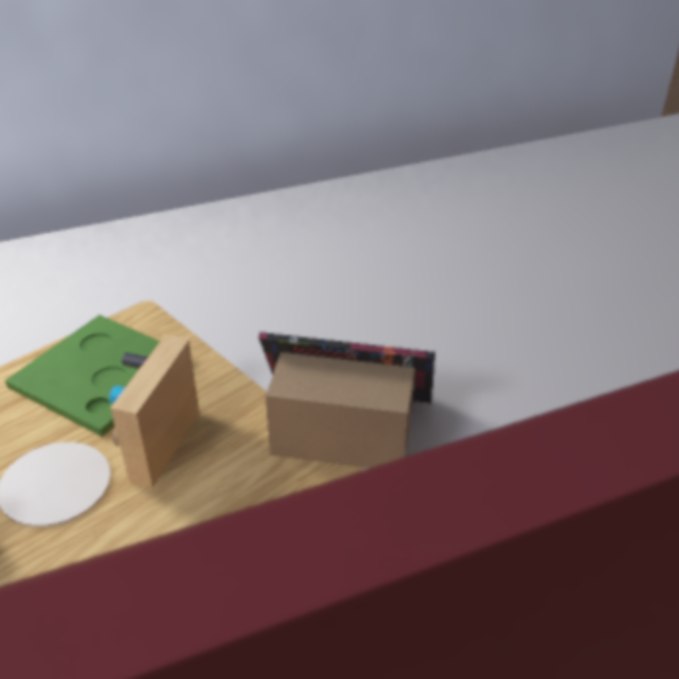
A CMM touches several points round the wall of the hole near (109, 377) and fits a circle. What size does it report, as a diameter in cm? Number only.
3.6
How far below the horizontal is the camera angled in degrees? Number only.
39
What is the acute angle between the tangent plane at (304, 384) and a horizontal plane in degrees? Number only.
0
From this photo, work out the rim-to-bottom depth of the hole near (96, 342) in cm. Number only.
0.4
